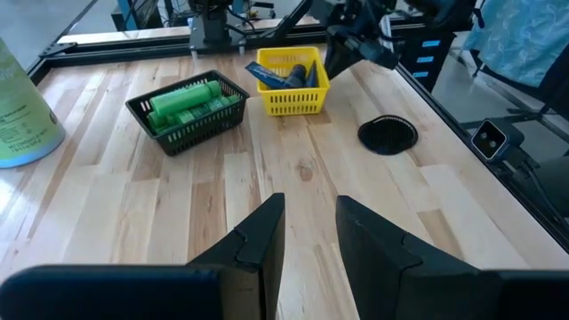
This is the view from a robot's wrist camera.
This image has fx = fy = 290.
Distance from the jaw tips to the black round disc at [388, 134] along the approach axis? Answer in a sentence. The along-axis distance from the fingertips to the black round disc at [388, 134] works out to 0.335 m.
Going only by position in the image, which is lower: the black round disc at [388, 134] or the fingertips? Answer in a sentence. In the image, the fingertips appear lower than the black round disc at [388, 134].
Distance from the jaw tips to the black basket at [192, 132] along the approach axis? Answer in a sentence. The along-axis distance from the fingertips to the black basket at [192, 132] works out to 0.306 m.
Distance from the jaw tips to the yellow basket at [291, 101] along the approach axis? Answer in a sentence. The along-axis distance from the fingertips to the yellow basket at [291, 101] works out to 0.369 m.
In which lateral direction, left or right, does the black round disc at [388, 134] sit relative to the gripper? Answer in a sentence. The lateral correction needed for the black round disc at [388, 134] is to the right.
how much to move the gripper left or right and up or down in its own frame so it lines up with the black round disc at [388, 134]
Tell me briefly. It's 0.145 m to the right and 0.055 m down.
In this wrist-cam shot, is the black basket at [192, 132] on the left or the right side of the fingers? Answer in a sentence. Horizontally, the black basket at [192, 132] is offset from the gripper to the left.
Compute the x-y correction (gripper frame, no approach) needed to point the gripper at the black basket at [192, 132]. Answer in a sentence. Move the gripper 0.146 m to the left and 0.045 m down.
